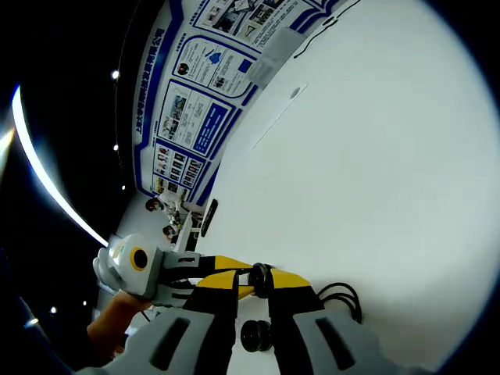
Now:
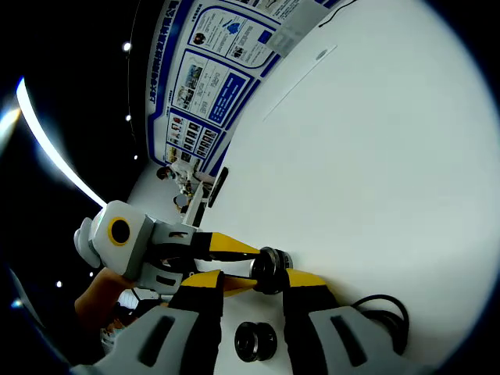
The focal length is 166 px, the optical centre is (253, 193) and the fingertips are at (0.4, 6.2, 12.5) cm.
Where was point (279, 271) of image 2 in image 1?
[268, 280]
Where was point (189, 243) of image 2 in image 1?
[197, 265]
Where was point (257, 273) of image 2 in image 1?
[252, 282]
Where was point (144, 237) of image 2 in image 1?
[157, 263]
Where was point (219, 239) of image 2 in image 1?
[221, 260]
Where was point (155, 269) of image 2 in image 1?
[169, 289]
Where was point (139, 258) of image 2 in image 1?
[154, 281]
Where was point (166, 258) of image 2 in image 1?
[177, 279]
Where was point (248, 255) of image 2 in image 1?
[244, 269]
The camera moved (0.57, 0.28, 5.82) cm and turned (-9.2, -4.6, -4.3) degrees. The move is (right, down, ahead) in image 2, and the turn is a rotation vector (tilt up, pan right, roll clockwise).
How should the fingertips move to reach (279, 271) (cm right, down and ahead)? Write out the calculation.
Match in image 1: (268, 280)
Lens distortion: too large to triangulate
Estimated depth ≈ 12.0 cm
Right of the camera ≈ 2.1 cm
Down from the camera ≈ 6.2 cm
From the fingertips = (right, down, depth) - fingertips = (2.1, 6.2, 12.0) - (0.4, 6.2, 12.5) = (1.7, 0.0, -0.5) cm
Between the fingers? yes
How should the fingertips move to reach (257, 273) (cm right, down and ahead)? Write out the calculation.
Match in image 1: (252, 282)
Lens distortion: too large to triangulate
Estimated depth ≈ 13.4 cm
Right of the camera ≈ 0.4 cm
Down from the camera ≈ 7.0 cm
From the fingertips = (right, down, depth) - fingertips = (0.4, 7.0, 13.4) - (0.4, 6.2, 12.5) = (0.0, 0.8, 0.9) cm
Between the fingers? maybe
